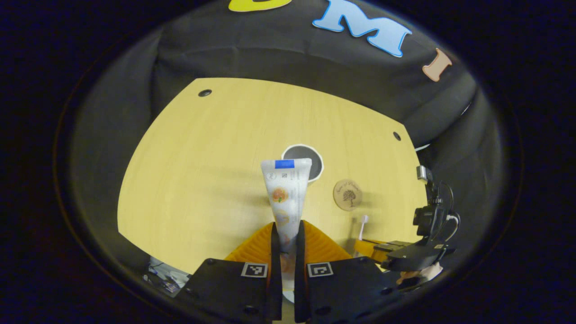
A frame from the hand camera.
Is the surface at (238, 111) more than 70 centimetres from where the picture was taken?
Nope.

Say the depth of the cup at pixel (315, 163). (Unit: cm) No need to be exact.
30 centimetres.

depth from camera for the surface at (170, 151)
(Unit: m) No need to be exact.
0.33 metres.

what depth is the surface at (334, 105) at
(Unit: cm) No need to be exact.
57 centimetres.

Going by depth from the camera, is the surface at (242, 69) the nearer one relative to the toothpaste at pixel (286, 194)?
Nope.

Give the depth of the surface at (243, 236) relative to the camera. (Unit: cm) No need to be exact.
28 centimetres.

